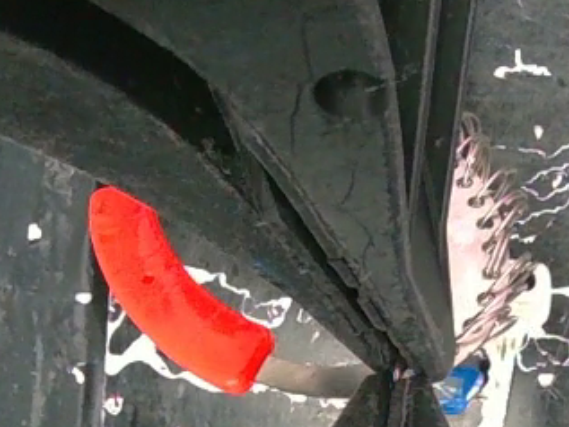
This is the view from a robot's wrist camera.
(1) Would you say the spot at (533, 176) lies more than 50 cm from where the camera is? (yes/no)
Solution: no
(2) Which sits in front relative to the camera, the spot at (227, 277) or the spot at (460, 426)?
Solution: the spot at (460, 426)
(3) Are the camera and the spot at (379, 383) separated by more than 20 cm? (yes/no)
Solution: no
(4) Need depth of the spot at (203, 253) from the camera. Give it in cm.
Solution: 25.9 cm
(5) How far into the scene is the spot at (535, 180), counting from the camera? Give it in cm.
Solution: 22.0 cm
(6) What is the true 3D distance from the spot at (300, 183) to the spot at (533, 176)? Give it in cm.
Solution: 13.8 cm
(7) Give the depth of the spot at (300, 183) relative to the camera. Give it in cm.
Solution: 10.2 cm
